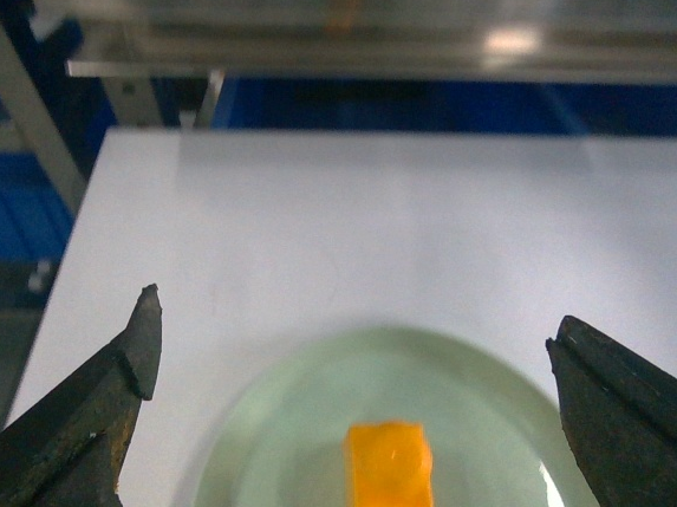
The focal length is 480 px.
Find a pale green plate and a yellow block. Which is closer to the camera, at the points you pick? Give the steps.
Pale green plate: pixel (288, 437), depth ≈ 22.9 cm
Yellow block: pixel (390, 465), depth ≈ 17.6 cm
Depths: 17.6 < 22.9
Answer: yellow block
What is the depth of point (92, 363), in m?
0.08
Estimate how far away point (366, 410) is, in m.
0.24
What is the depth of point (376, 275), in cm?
28.7
